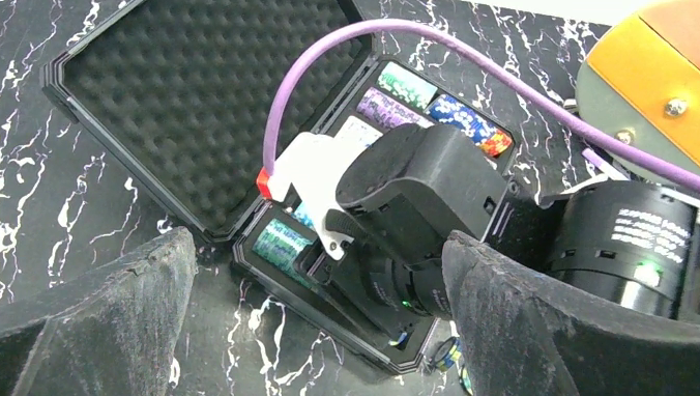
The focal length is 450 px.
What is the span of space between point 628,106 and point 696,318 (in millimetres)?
498

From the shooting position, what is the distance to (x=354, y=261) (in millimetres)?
307

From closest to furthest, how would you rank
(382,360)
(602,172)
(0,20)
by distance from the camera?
(382,360)
(0,20)
(602,172)

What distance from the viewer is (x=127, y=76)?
0.369 metres

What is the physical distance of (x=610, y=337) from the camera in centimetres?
6.6

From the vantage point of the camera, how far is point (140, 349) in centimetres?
10.3

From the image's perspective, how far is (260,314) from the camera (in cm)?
45.6

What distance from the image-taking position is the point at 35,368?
65mm

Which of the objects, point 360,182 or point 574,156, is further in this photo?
point 574,156

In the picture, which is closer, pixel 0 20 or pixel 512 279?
pixel 512 279

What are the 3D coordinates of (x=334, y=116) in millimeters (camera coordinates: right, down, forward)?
(-18, -93, 509)

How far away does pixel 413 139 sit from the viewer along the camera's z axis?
0.210 m

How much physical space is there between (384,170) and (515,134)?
40.4cm

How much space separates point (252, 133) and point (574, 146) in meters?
0.466

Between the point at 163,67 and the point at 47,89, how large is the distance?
9.9 centimetres

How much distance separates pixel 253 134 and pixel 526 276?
1.295 ft

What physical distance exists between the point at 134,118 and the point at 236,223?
0.132 metres

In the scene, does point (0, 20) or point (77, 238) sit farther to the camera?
point (0, 20)

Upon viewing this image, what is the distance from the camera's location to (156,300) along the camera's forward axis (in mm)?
112

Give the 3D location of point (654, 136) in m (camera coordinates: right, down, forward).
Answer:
(0.383, -0.078, 0.578)

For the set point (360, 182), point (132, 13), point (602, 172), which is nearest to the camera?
point (360, 182)

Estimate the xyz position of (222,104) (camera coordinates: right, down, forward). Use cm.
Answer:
(-12.8, -9.3, 43.8)

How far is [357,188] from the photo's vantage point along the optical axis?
22.3 cm
